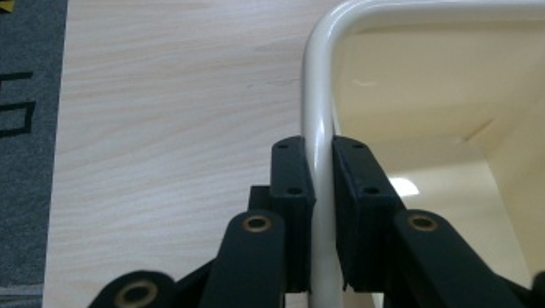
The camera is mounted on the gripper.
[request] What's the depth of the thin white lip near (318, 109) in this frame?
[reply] 104 mm
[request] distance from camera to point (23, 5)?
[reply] 1117 mm
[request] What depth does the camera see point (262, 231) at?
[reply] 69 mm
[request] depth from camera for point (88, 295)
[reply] 245 mm
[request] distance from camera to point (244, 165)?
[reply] 276 mm
